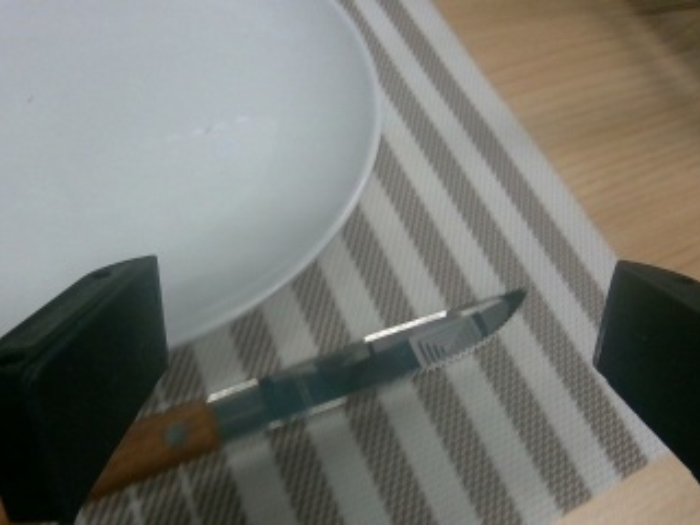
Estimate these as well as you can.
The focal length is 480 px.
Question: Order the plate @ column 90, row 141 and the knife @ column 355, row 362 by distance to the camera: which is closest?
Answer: the knife

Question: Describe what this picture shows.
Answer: Between two dark gripper fingers, a wooden-handled knife lies beside a white plate on a striped placemat on a wooden surface.

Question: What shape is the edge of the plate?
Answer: The plate's edge is smoothly curved.

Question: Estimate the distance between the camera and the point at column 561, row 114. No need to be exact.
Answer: 21 centimeters

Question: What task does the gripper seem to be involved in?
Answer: Handling tableware, possibly picking up a knife

